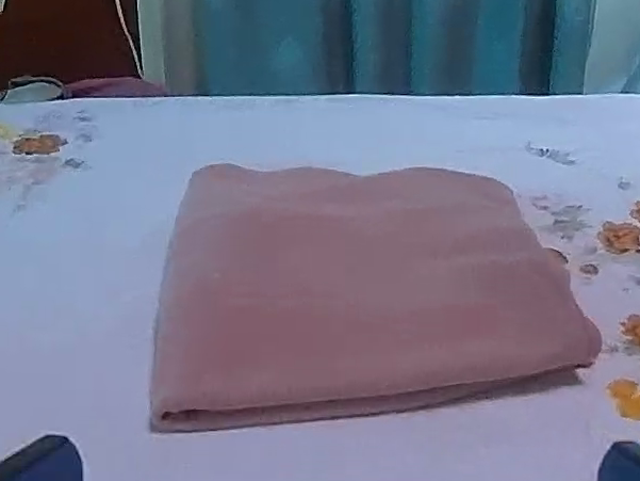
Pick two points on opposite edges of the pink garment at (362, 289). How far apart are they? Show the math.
Real size ≈ 25.7 cm
Edges: (158, 299), (570, 279)
Apparent size = √((570 − 158)² + (299 − 279)²) = 412 px
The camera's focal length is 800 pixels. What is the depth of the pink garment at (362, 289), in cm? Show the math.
Distance from the camera = focal length × real size / apparent size = 800 × 25.7 / 412 = 49.9 cm
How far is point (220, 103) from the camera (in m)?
0.833
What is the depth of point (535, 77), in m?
1.652
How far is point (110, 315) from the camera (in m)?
0.464
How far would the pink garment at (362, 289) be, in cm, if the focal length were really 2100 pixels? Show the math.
Distance from the camera = focal length × real size / apparent size = 2100 × 25.7 / 412 = 131.0 cm
